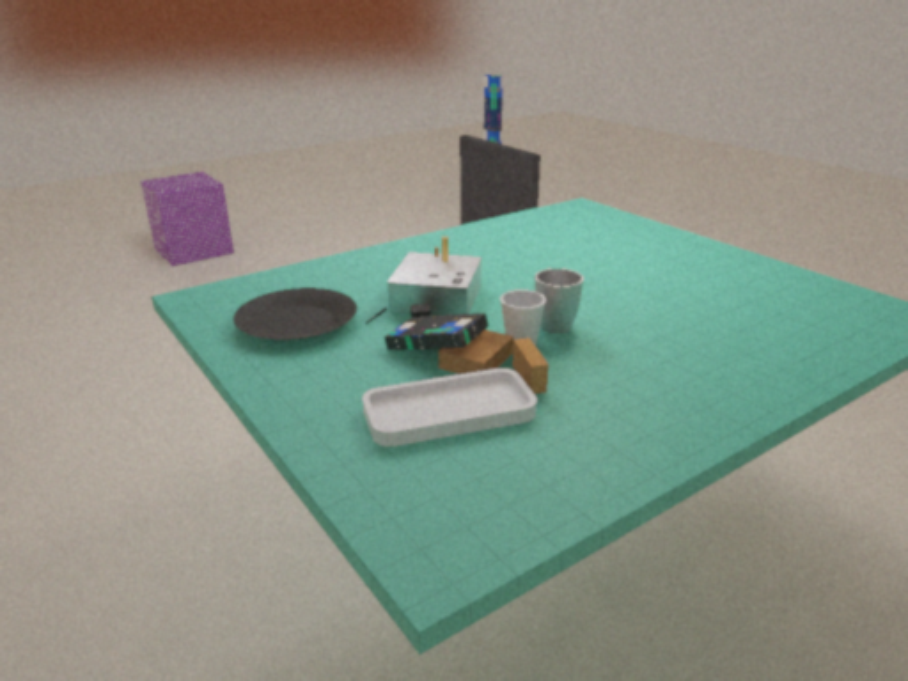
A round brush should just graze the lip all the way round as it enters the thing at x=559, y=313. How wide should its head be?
7 centimetres.
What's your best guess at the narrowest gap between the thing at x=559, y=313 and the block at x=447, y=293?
12 centimetres.
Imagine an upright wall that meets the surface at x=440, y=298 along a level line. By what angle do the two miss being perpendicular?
90 degrees.
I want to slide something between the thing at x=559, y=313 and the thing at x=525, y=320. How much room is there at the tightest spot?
1 centimetre.
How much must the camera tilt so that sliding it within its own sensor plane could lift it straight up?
27 degrees.
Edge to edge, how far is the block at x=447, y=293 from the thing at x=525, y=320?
9 centimetres.
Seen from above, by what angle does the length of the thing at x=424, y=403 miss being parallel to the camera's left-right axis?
17 degrees.
